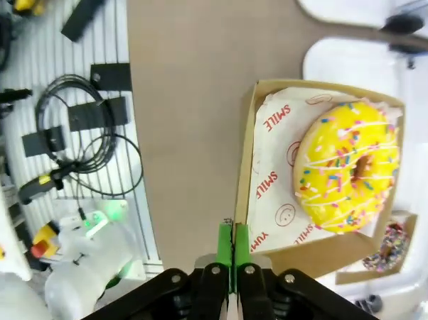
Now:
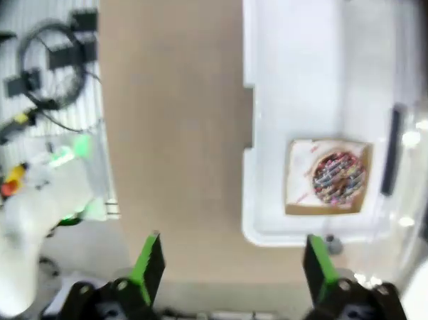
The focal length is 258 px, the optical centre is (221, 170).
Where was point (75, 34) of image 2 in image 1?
[100, 93]
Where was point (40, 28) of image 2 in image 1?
[58, 85]
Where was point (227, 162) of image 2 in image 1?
hidden
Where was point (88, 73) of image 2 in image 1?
[119, 136]
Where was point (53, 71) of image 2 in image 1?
[78, 132]
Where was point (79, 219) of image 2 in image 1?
[120, 278]
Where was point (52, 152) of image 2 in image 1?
[84, 217]
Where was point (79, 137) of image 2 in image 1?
[113, 201]
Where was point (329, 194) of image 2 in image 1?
[376, 265]
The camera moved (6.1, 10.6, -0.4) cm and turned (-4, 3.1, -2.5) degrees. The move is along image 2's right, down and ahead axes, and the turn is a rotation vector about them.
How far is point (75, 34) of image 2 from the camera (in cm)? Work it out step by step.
Same point in image 1: (100, 93)
Lens distortion: too large to triangulate
Depth ≈ 47.1 cm
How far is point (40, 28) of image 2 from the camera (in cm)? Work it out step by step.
Same point in image 1: (58, 85)
Lens distortion: too large to triangulate
Depth ≈ 46.3 cm
